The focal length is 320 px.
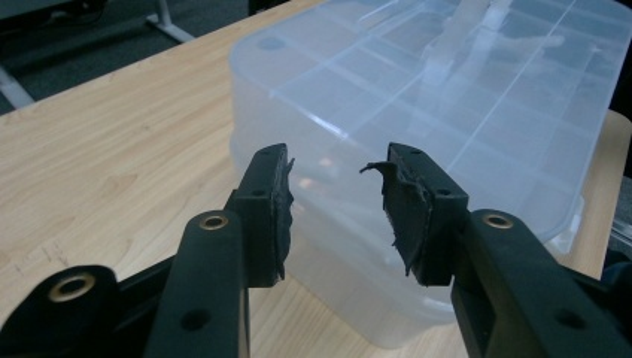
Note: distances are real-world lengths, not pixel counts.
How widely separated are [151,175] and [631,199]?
158.9cm

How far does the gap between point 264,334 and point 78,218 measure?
20.4cm

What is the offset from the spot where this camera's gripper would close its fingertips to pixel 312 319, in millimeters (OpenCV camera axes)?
(-8, 119, 154)

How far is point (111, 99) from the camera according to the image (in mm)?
403

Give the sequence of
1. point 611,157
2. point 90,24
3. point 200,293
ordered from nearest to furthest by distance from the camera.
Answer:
point 200,293 → point 611,157 → point 90,24

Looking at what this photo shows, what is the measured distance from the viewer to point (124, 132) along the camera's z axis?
1.215ft

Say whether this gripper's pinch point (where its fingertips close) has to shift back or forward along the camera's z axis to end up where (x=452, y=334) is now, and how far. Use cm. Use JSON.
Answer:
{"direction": "forward", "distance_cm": 15.6}

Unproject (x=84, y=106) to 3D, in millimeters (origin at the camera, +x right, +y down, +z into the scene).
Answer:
(-282, -88, 390)

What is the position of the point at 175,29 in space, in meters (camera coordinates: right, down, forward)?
(-0.747, -0.795, 1.706)

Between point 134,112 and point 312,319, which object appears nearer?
point 312,319

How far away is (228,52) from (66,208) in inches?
12.29

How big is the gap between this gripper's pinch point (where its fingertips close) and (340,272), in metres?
0.188

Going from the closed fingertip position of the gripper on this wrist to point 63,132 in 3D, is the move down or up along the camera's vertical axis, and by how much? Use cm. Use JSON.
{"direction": "up", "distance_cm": 4.8}

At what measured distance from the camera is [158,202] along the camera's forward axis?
31.6 centimetres

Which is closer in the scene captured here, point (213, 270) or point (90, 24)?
point (213, 270)

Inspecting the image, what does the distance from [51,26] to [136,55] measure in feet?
1.723

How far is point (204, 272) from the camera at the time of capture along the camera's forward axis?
2.38 inches

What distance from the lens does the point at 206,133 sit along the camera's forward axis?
1.254ft

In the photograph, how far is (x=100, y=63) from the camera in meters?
1.507

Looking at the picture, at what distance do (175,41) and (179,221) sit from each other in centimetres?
169.2

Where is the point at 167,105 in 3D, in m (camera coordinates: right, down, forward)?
(-0.187, -0.093, 0.407)

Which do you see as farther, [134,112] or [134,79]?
[134,79]

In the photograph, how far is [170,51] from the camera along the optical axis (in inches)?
19.11

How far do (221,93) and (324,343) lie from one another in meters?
0.331

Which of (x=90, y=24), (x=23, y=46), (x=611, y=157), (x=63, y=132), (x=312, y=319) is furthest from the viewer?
(x=90, y=24)

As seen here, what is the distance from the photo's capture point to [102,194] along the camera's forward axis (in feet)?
1.036

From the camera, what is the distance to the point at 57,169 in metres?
0.329
